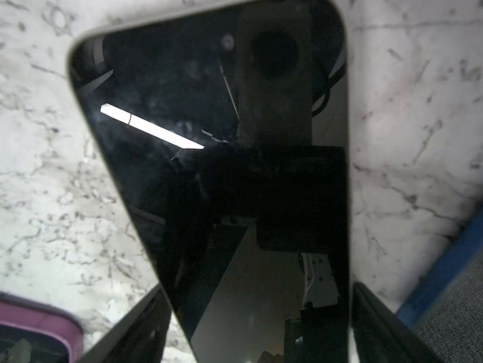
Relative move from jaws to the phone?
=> 1.3 cm left; 7.5 cm up; 0.6 cm forward.
